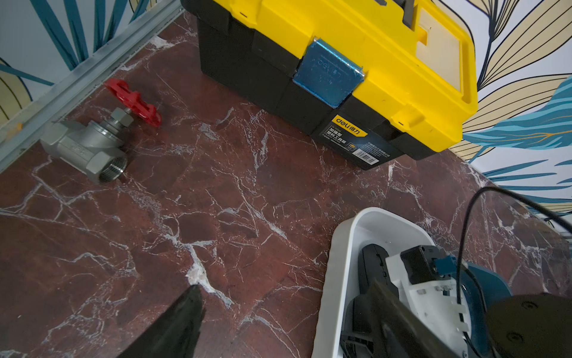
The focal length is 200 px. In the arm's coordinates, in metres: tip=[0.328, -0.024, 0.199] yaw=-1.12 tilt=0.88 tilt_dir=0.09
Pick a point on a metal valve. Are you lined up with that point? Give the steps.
Metal valve: at (86, 147)
Spot straight below the gripper: (228, 267)
Offset right in the image ≈ -0.158 m
Offset up in the image ≈ 0.113 m
Image right, in the arm's axes = (cos(yaw), sin(yaw)) = (cos(-1.12), sin(-1.12)) = (0.436, -0.900)
Image up, in the arm's axes = (-sin(yaw), cos(yaw)) = (0.900, 0.436)
Move = offset right · image right + offset up · image up = -0.158 · (0.436, -0.900) + 0.113 · (0.900, 0.436) = (0.033, 0.191) m
Target = tip + move = (0.328, -0.024) + (0.033, 0.191) = (0.361, 0.167) m
Length of the move = √(0.033² + 0.191²) = 0.194 m
Lined up (within 0.02 m)? 0.194 ≥ 0.02, so no
